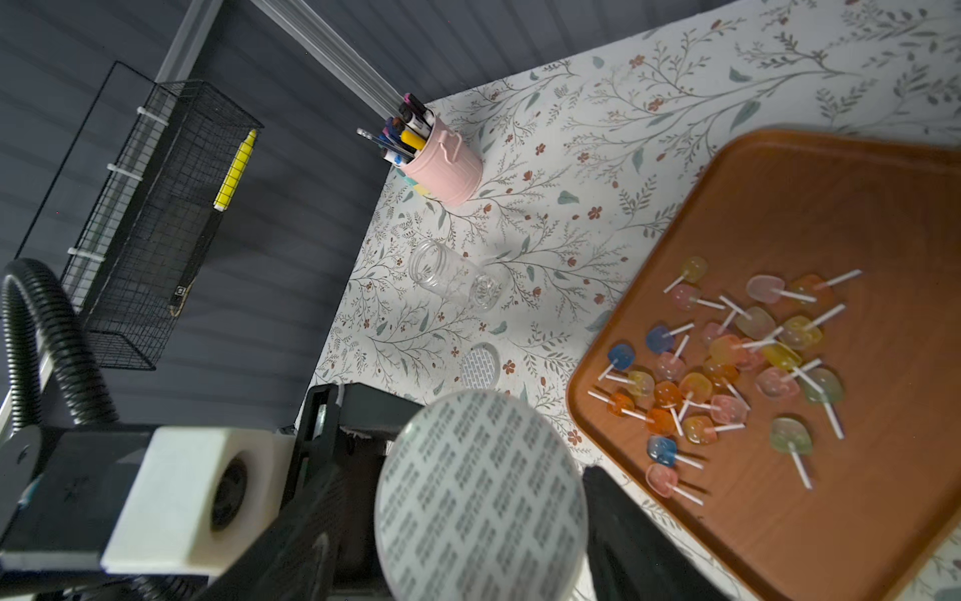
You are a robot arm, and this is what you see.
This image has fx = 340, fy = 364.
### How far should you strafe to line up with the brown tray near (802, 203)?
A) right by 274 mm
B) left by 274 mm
A

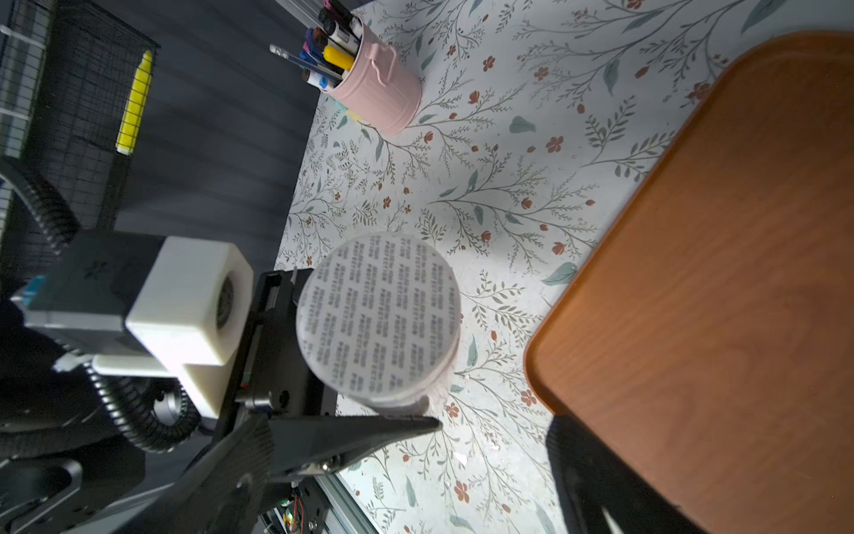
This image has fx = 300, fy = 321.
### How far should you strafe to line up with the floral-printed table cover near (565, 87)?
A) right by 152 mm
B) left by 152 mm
A

